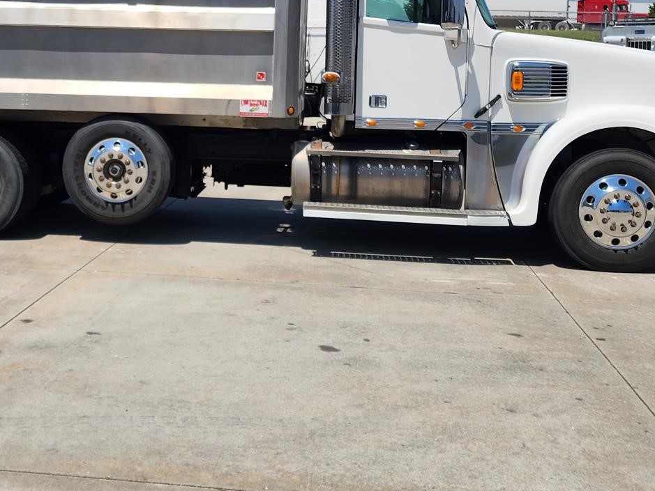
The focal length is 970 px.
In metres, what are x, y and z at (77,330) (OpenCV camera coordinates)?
(-1.52, 0.52, 5.91)

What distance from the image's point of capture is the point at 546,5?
35110 millimetres

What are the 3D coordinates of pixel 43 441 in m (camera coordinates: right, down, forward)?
(-1.24, 0.86, 4.27)

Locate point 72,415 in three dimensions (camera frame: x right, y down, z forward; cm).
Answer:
(-120, 80, 458)

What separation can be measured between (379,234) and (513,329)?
10.9ft

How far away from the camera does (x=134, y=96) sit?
8.20 meters

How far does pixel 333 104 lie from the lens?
8220mm

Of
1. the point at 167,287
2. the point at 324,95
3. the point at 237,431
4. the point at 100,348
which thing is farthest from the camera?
the point at 324,95

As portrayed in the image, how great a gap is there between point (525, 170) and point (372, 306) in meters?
2.15

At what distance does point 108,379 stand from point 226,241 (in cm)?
402

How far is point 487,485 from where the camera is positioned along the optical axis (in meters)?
4.14

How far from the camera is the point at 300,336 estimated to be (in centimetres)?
600

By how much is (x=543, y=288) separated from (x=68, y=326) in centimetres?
362

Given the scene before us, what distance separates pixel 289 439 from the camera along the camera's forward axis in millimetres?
4474

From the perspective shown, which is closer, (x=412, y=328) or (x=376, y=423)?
(x=376, y=423)

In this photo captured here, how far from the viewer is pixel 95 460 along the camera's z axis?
413 centimetres

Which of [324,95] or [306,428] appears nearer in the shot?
[306,428]

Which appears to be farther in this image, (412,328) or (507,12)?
(507,12)

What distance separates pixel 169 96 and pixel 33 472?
478 cm

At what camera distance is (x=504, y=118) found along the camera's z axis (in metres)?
8.17

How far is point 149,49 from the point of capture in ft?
26.8

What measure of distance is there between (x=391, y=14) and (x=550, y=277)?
250 centimetres

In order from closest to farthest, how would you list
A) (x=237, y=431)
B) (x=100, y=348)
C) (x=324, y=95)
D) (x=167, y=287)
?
(x=237, y=431), (x=100, y=348), (x=167, y=287), (x=324, y=95)
